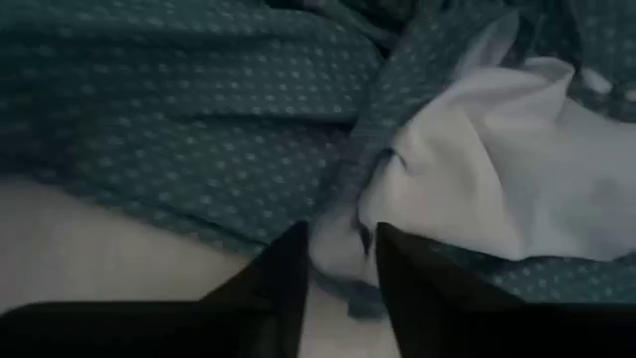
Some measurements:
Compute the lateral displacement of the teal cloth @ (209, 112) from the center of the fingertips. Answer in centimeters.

left: 6 cm

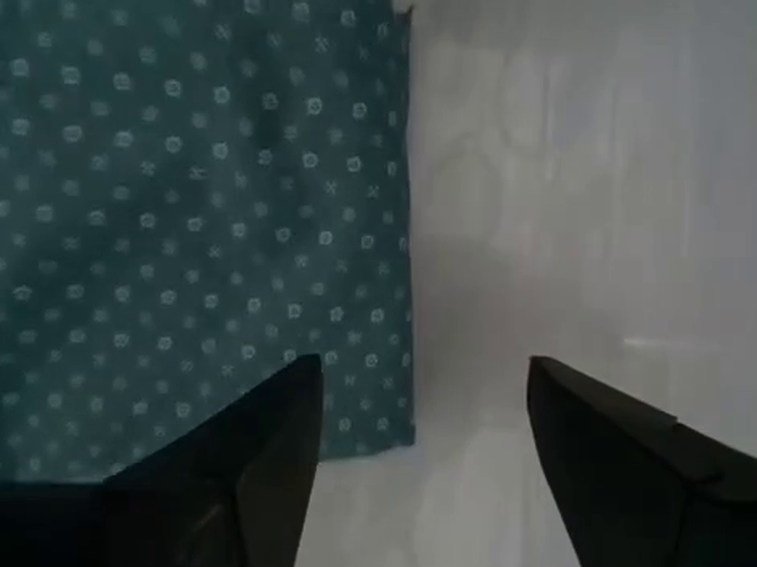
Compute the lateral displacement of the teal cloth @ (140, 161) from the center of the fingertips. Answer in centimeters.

left: 8 cm

